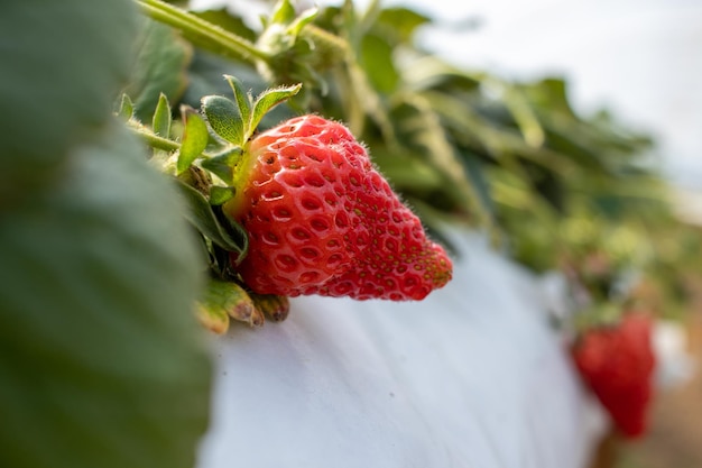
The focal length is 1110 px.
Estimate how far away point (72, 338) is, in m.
0.135
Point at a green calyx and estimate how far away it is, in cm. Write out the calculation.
Location: (238, 126)
Edge pixels: (216, 175), (265, 90)
Size in pixels = √((265 − 216)² + (175 − 90)²) = 98 px
Real size ≈ 1.7 cm
Depth = focal length × real size ÷ size in pixels = 1110 × 1.7 ÷ 98 = 19.3 cm
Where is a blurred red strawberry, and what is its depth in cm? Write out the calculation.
Location: (620, 369)
Edge pixels: (612, 326), (630, 437)
Size in pixels = √((630 − 612)² + (437 − 326)²) = 112 px
Real size ≈ 4.6 cm
Depth = focal length × real size ÷ size in pixels = 1110 × 4.6 ÷ 112 = 45.6 cm
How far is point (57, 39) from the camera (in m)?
0.135
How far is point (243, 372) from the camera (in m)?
0.192
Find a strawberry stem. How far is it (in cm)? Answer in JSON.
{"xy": [153, 137], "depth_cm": 18.7}
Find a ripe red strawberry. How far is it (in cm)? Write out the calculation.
Location: (328, 219)
Edge pixels: (245, 158), (428, 291)
Size in pixels = √((428 − 245)² + (291 − 158)²) = 226 px
Real size ≈ 4.1 cm
Depth = focal length × real size ÷ size in pixels = 1110 × 4.1 ÷ 226 = 20.1 cm
